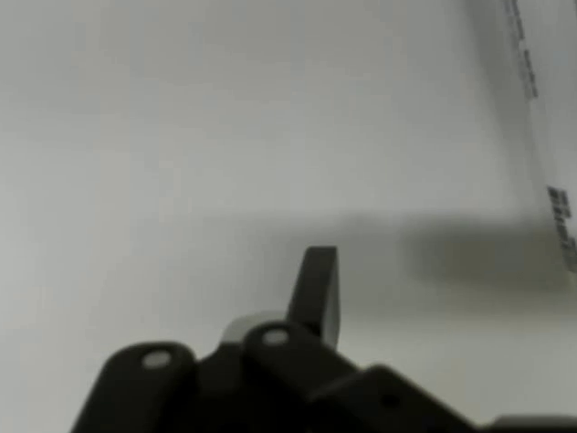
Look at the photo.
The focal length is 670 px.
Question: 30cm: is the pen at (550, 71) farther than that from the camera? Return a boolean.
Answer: false

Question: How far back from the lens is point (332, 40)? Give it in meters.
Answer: About 0.162m.

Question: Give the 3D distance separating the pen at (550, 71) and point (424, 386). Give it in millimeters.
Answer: Somewhere around 110mm.

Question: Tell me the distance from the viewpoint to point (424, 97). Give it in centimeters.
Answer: The camera is 16.4cm from point (424, 97).

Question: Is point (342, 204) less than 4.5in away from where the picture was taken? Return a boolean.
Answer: false

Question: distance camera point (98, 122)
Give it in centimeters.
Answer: Close to 18.5cm.

